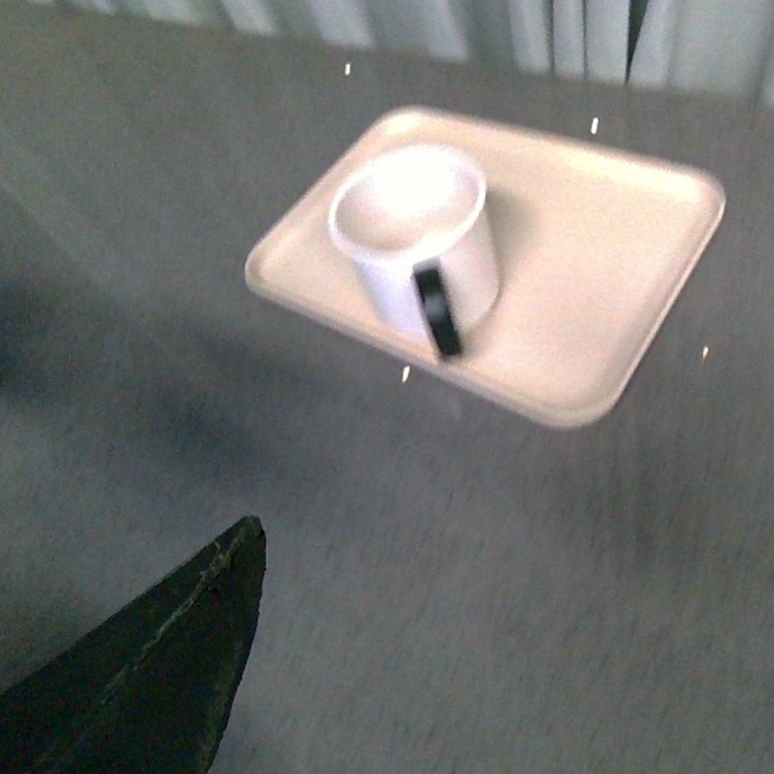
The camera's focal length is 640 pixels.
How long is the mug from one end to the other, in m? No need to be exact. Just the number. 0.12
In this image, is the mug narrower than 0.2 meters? Yes.
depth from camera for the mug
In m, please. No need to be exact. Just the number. 0.43
